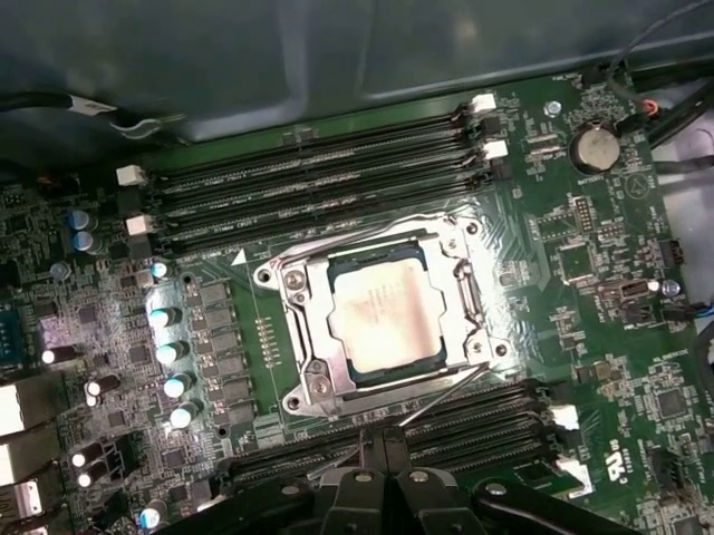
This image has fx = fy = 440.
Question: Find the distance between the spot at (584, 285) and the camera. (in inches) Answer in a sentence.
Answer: It's 8.0 inches away.

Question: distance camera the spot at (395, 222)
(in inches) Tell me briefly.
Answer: About 7.6 inches from the camera.

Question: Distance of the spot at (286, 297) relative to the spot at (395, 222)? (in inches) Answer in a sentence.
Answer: They're about 2.3 inches apart.

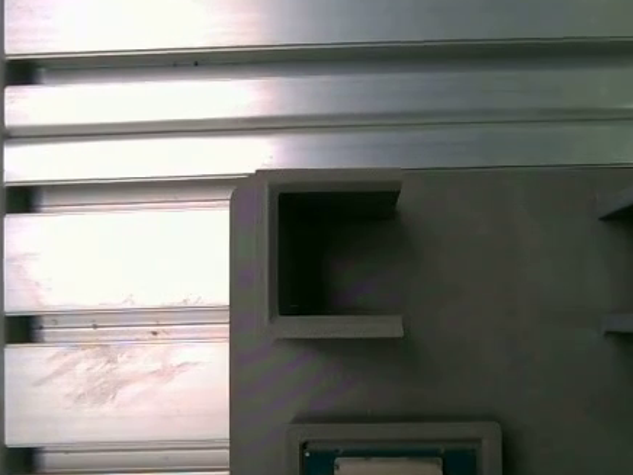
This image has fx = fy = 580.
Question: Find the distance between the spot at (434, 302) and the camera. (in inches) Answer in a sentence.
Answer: It's 6.5 inches away.

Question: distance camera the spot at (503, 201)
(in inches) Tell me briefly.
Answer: About 6.6 inches from the camera.

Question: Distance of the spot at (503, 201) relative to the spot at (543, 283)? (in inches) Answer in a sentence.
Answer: They're about 1.1 inches apart.

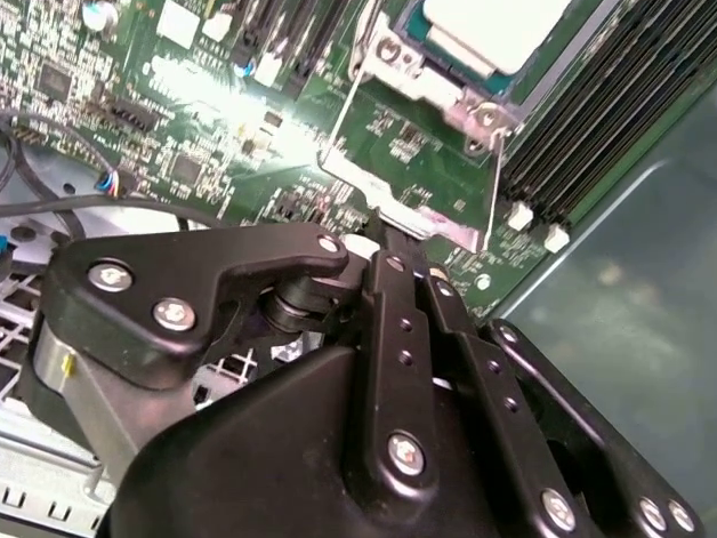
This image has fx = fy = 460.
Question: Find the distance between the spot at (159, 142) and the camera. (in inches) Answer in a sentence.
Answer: It's 7.5 inches away.

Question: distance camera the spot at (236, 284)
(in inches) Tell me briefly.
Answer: About 3.6 inches from the camera.

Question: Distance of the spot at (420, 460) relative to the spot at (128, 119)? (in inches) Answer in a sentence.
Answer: They're about 7.0 inches apart.

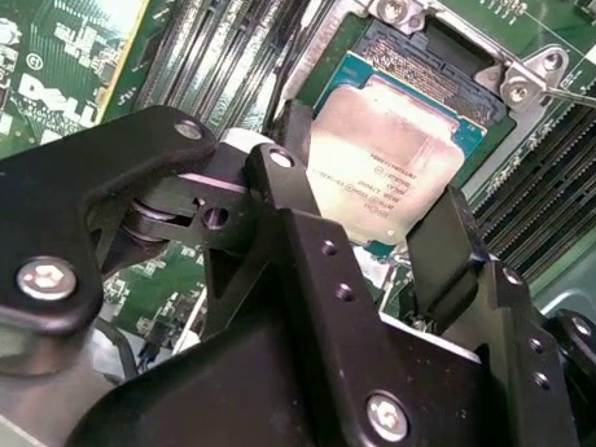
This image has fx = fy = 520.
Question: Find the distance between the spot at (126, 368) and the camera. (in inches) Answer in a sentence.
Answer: It's 8.4 inches away.

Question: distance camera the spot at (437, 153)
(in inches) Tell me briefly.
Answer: About 5.5 inches from the camera.

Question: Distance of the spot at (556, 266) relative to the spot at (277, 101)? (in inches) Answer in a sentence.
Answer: They're about 4.8 inches apart.

